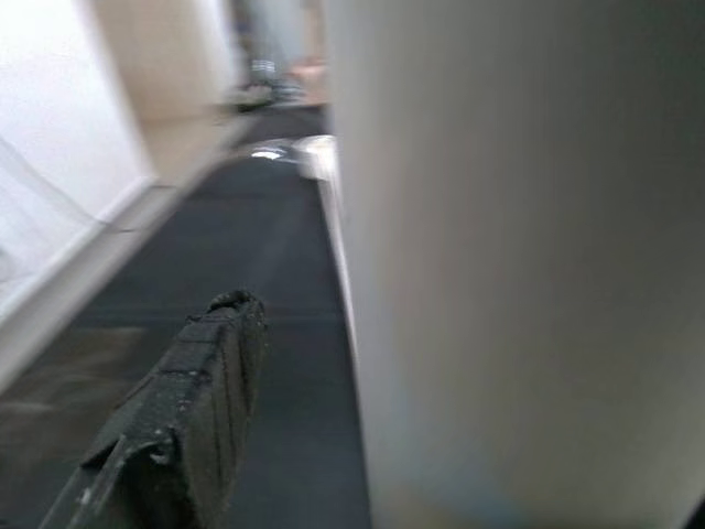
From the camera's viewpoint, the farther of the spot at (469,135) and the spot at (284,234) is the spot at (284,234).
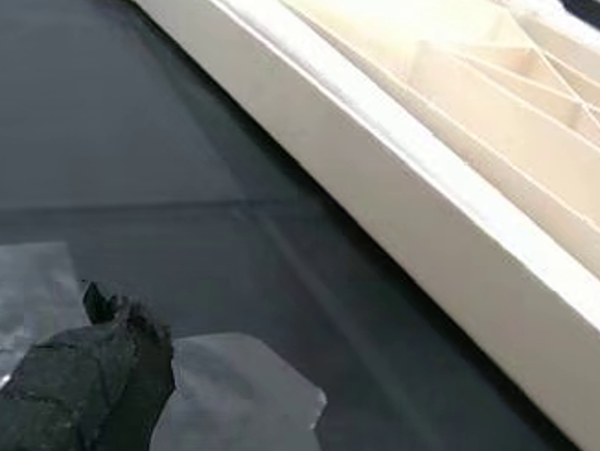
From the camera's viewpoint, the farther of the spot at (573,330) and the spot at (249,315) is the spot at (249,315).
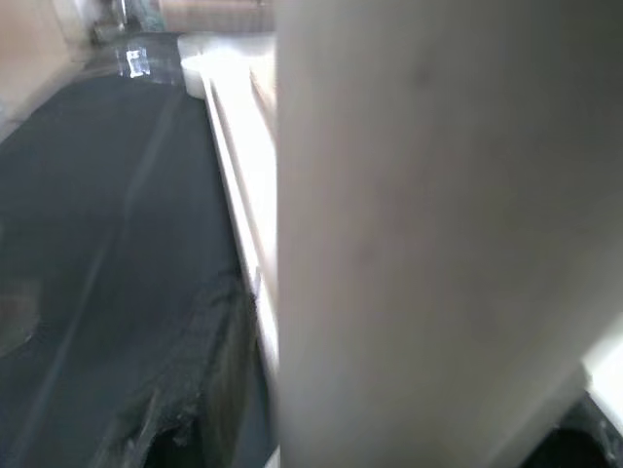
From the camera's viewpoint, the farther of the rounded corner socket at pixel (197,69) and the upturned tabletop at pixel (229,127) is the rounded corner socket.
